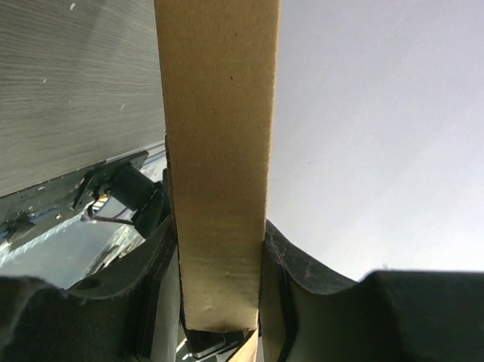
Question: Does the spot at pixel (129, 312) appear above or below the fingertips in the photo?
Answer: Below

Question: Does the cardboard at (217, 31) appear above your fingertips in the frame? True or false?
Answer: True

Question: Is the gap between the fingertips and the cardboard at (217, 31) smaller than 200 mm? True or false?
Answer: True

